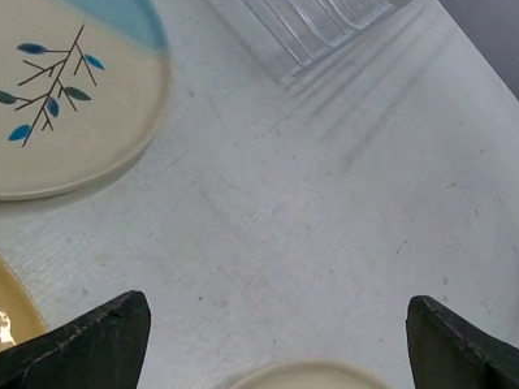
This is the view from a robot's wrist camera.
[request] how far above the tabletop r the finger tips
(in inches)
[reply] I'd estimate 5.3 inches.
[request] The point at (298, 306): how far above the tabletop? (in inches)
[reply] Its height is 0.0 inches.
